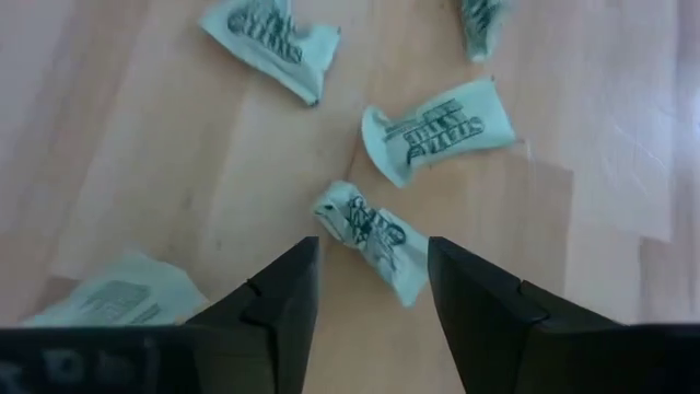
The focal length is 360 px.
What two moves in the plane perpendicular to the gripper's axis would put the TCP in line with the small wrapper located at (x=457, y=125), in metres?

0.031 m to the right, 0.033 m up

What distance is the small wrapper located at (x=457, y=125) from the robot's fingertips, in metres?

approx. 0.061 m

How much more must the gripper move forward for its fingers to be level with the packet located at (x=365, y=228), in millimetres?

approx. 13 mm

